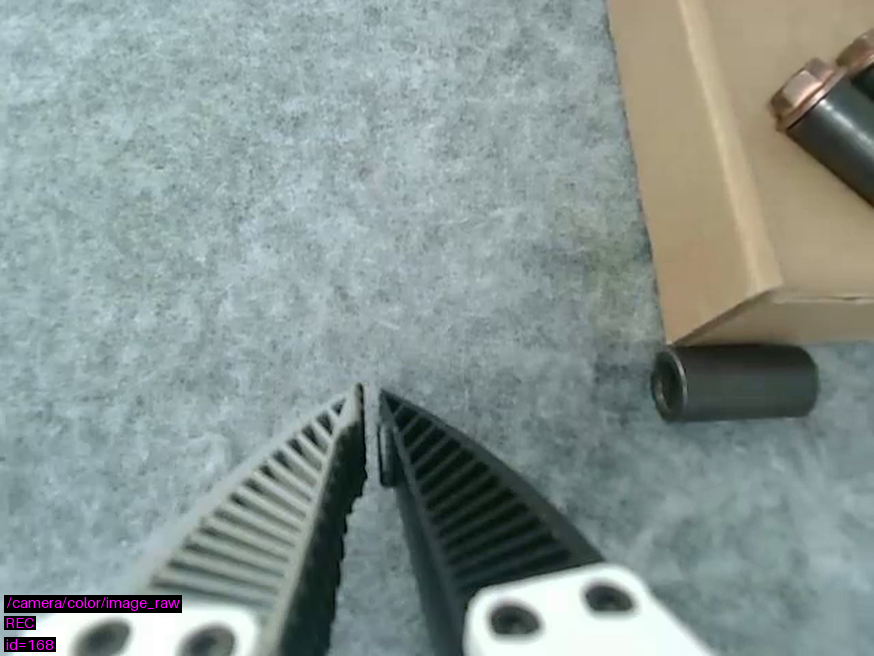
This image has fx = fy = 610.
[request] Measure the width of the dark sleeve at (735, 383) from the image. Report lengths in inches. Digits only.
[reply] 0.6
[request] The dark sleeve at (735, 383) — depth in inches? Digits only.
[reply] 5.3
